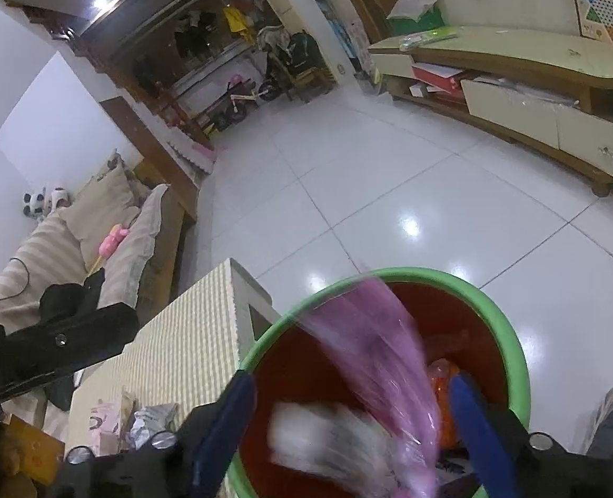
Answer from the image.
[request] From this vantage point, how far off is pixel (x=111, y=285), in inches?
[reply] 42.3 in.
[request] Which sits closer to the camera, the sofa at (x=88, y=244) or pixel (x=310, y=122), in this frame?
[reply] The sofa at (x=88, y=244).
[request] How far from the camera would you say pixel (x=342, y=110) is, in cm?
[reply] 221.5 cm.
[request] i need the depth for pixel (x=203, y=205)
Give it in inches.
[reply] 92.3 in.
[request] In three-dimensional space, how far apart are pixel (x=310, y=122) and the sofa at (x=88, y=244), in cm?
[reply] 175.7 cm.
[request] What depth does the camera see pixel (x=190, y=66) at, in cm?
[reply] 379.6 cm.
